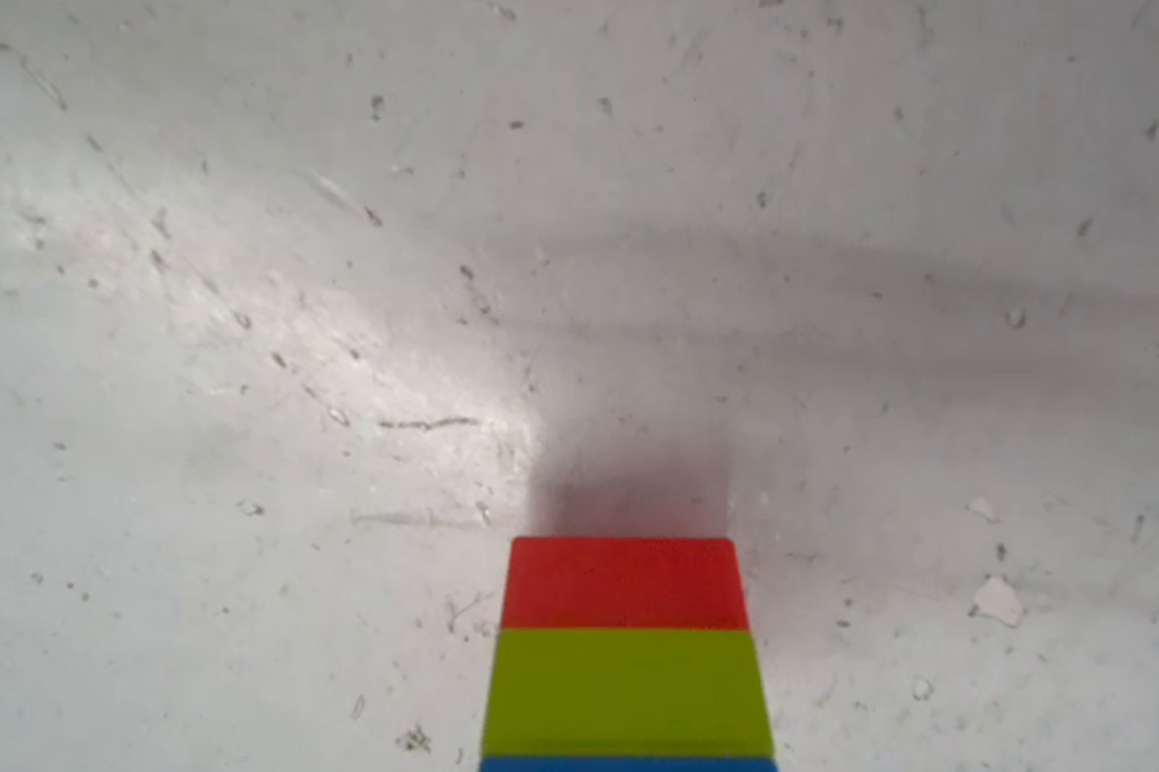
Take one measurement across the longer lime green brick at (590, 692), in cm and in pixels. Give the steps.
Physical size ≈ 3.0 cm
Edge pixels: (492, 692), (762, 693)
Size in pixels = √((762 - 492)² + (693 - 692)²) = 270 px
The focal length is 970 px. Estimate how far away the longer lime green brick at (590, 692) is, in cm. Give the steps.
Distance = focal length × physical size / size in pixels = 970 × 3.0 / 270 = 10.8 cm
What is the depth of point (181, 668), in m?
0.158
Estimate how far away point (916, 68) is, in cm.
12.2
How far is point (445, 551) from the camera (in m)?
0.148
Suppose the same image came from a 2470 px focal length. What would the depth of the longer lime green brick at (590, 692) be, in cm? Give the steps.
Distance = focal length × physical size / size in pixels = 2470 × 3.0 / 270 = 27.4 cm
